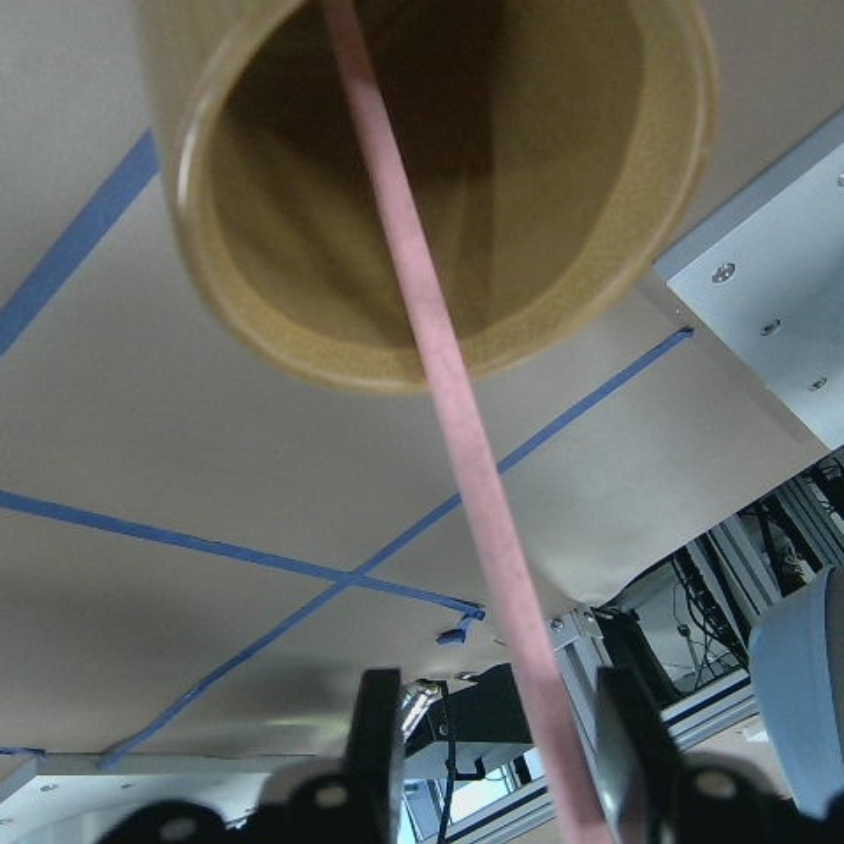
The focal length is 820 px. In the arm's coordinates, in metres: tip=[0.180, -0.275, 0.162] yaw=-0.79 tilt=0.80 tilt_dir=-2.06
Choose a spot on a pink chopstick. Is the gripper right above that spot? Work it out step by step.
Pink chopstick: at (454, 405)
Where the gripper would land: (312, 205)
Gap right in the image ≈ 0.001 m
Gap up in the image ≈ 0.057 m, after correcting for the viewing angle (in raw pixels, the point is below the landing spot)
Image right, in the arm's axes = (cos(yaw), sin(yaw)) = (cos(-0.79), sin(-0.79)) = (0.704, -0.710)
Image up, in the arm's axes = (-sin(yaw), cos(yaw)) = (0.710, 0.704)
Move = gap right × image right + gap up × image up = 0.001 × (0.704, -0.710) + 0.057 × (0.710, 0.704) = (0.041, 0.039) m
Target = tip + move = (0.180, -0.275) + (0.041, 0.039) = (0.221, -0.236) m
Distance to move = √(0.041² + 0.039²) = 0.057 m
Lined up (within 0.02 m)? 0.057 ≥ 0.02, so no
